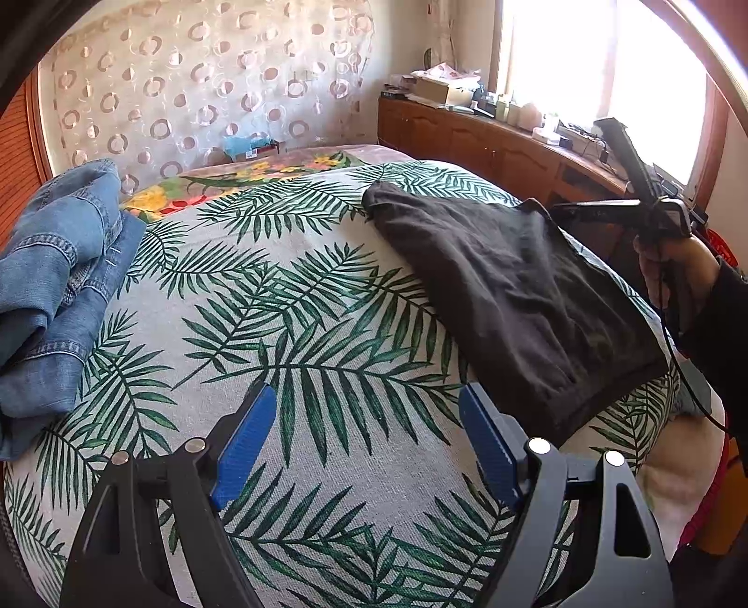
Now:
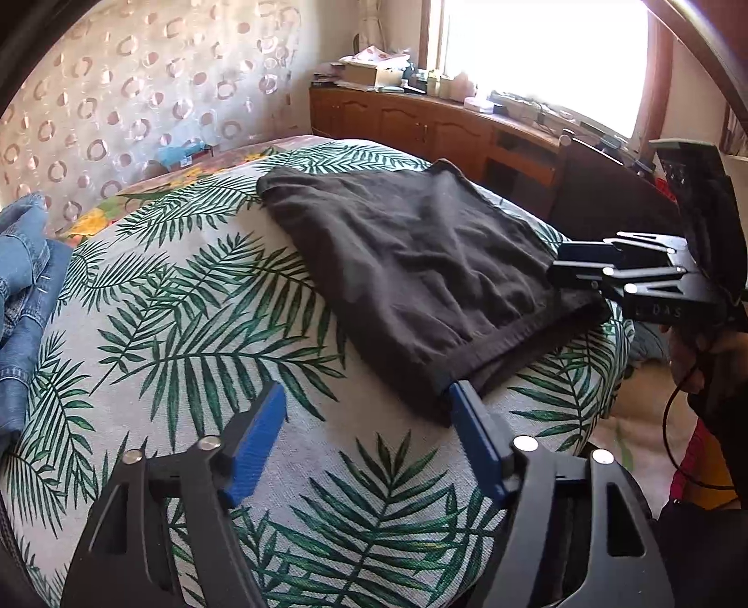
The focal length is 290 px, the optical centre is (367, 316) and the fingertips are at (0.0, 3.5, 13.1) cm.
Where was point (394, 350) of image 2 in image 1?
[523, 387]
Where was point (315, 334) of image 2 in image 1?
[439, 361]
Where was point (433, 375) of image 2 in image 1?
[554, 412]
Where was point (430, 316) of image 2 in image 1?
[546, 358]
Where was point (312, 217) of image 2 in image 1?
[437, 245]
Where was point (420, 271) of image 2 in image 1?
[529, 313]
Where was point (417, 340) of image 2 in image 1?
[539, 379]
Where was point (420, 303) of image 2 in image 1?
[535, 345]
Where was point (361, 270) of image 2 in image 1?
[487, 307]
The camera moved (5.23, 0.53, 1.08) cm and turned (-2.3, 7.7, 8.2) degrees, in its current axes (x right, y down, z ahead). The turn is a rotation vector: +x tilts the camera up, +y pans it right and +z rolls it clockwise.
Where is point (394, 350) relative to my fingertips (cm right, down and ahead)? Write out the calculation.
Same point in image 1: (523, 387)
Lens distortion: too large to triangulate
Depth ~ 13.7 cm
Right of the camera = (x - centre x) * depth / focal length = (394 - 367) * 13.7 / 290 = 1.3 cm
Down from the camera = (y - centre y) * depth / focal length = (350 - 316) * 13.7 / 290 = 1.6 cm
From the fingertips = (right, down, depth) - fingertips = (1.3, 1.6, 13.7) - (0.0, 3.5, 13.1) = (1.3, -1.9, 0.6) cm
Between the fingers? maybe
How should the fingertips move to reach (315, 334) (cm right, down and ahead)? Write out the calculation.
Same point in image 1: (439, 361)
Lens distortion: small
With the camera's turn undone = (439, 361) rotated by (2.3, -7.7, -8.2) degrees = (403, 341)
Disparity in x = 403 - 315 = 88 px
Pixels from centre = 403 - 367 = 36 px
Depth = (focal length * move right - pixels from centre * move ahead) / disparity = (290 * 5.23 - 36 * 1.08) / 88 = (1516.7 - 38.88) / 88 = 1477.82 / 88 = 16.8 cm
Right of the camera = (x - centre x) * depth / focal length = (315 - 367) * 16.8 / 290 = -3.0 cm
Down from the camera = (y - centre y) * depth / focal length = (334 - 316) * 16.8 / 290 = 1.0 cm
From the fingertips = (right, down, depth) - fingertips = (-3.0, 1.0, 16.8) - (0.0, 3.5, 13.1) = (-3.0, -2.5, 3.7) cm
Between the fingers? no
